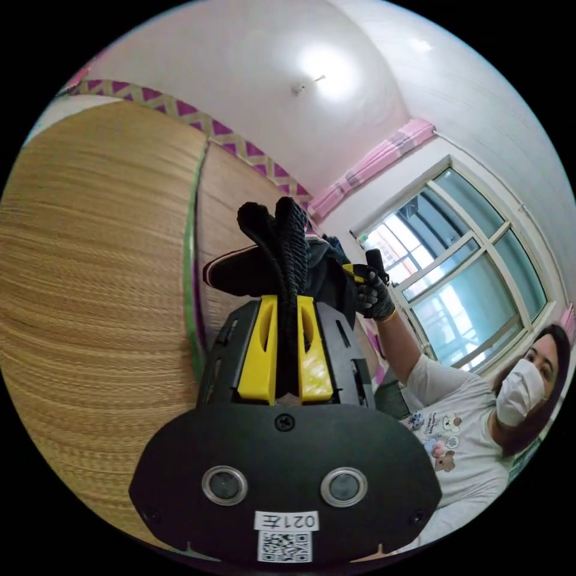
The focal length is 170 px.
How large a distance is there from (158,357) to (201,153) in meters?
1.00

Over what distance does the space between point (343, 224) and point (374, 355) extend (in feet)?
4.88

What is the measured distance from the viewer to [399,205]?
155.6 centimetres

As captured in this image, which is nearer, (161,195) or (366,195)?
(161,195)

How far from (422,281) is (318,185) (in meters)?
1.65

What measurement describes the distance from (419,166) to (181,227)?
2.35 m

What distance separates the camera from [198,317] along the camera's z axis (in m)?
0.25

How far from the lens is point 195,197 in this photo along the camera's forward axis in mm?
416

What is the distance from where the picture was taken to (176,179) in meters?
0.38

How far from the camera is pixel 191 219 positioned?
13.85 inches

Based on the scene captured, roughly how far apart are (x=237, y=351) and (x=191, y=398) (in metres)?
0.18

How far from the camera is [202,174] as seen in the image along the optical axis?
0.53 metres

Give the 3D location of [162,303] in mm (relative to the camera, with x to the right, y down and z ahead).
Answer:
(-193, 16, 212)

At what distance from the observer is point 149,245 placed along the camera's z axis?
0.23 m

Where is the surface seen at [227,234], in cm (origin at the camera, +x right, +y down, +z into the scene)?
(-18.1, -16.7, 44.6)

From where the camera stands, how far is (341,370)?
68 mm

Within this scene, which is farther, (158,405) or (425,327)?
(425,327)

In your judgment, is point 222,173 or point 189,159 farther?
point 222,173

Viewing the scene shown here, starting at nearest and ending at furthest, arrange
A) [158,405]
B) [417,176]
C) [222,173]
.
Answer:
[158,405], [222,173], [417,176]

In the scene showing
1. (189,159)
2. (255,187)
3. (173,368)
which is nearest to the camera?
(173,368)

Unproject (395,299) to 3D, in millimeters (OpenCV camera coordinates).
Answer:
(1009, 59, 1442)

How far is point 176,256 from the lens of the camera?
0.27m

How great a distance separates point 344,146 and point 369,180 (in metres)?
0.51
